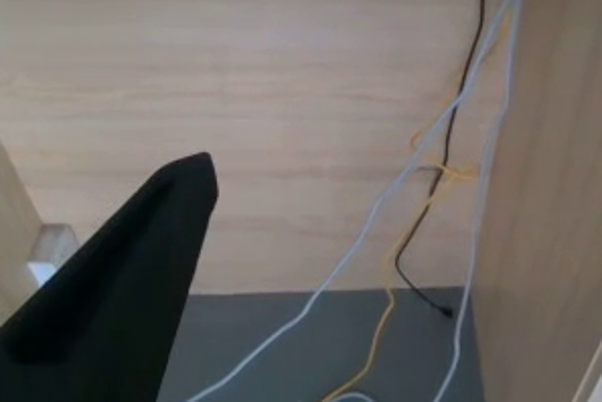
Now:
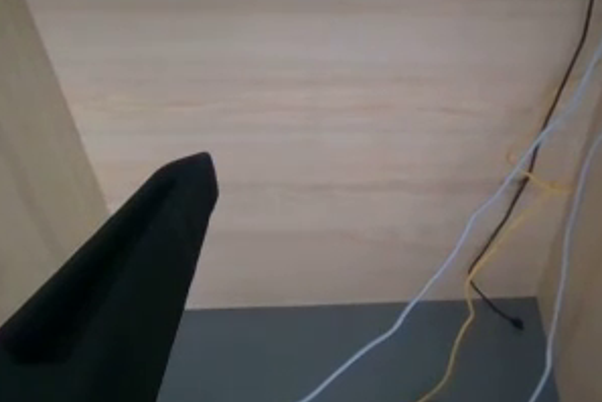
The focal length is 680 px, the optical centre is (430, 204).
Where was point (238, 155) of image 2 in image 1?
[154, 142]
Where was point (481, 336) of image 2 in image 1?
[403, 324]
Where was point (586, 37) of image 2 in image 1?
[485, 21]
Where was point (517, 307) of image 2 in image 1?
[445, 296]
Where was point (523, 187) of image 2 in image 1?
[441, 174]
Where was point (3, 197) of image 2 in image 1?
out of view
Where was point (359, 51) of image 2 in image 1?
[258, 35]
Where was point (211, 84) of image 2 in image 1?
[114, 67]
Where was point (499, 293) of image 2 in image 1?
[428, 282]
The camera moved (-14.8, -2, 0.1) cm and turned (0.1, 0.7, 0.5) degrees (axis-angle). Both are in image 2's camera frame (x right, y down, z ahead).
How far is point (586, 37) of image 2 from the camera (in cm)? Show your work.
In image 1: (485, 21)
Lens distortion: small
Corrected for the turn = (485, 21) rotated by (-0.1, -0.7, -0.5) degrees = (475, 22)
Parallax in x = 475 - 586 = -111 px
Pixels from centre = 475 - 430 = 45 px
Depth = (focal length · move right - pixels from centre · move ahead) / parallax = (680 · (-14.8) - 45 · 0.1) / (-111) = (-10064 - 4.5) / (-111) = -10068.5 / (-111) = 90.7 cm
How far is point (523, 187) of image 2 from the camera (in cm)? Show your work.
In image 1: (441, 174)
Lens distortion: small
Corrected for the turn = (441, 174) rotated by (-0.1, -0.7, -0.5) degrees = (432, 175)
Parallax in x = 432 - 523 = -91 px
Pixels from centre = 432 - 430 = 2 px
Depth = (focal length · move right - pixels from centre · move ahead) / parallax = (680 · (-14.8) - 2 · 0.1) / (-91) = (-10064 - 0.2) / (-91) = -10064.2 / (-91) = 110.6 cm
